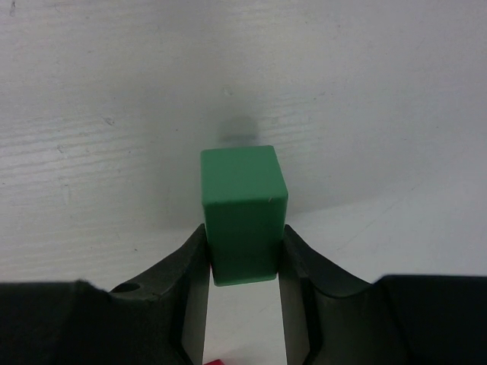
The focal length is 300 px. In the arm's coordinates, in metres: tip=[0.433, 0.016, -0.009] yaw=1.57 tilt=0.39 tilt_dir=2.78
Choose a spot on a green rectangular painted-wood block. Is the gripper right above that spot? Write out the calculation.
Green rectangular painted-wood block: pixel (244, 190)
Spot straight below the gripper: (246, 223)
Error right in the image ≈ -0.004 m
Error up in the image ≈ 0.035 m
Image right, in the arm's axes = (cos(yaw), sin(yaw)) = (cos(1.57), sin(1.57)) = (0.001, 1.000)
Image up, in the arm's axes = (-sin(yaw), cos(yaw)) = (-1.000, 0.001)
Move = error right × image right + error up × image up = -0.004 × (0.001, 1.000) + 0.035 × (-1.000, 0.001) = (-0.035, -0.004) m
Goal = tip + move = (0.433, 0.016) + (-0.035, -0.004) = (0.398, 0.012) m
Length of the move = √((-0.035)² + (-0.004)²) = 0.035 m
Lined up (within 0.02 m)? 0.035 ≥ 0.02, so no
